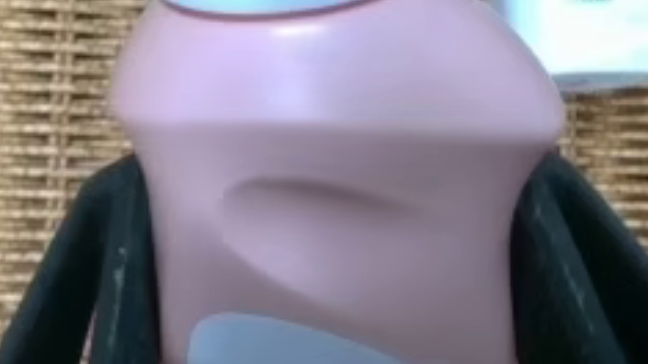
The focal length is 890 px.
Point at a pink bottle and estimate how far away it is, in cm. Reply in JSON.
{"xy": [337, 103], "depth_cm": 9.0}
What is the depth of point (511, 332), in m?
0.11
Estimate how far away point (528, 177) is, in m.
0.10
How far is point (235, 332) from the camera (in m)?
0.10
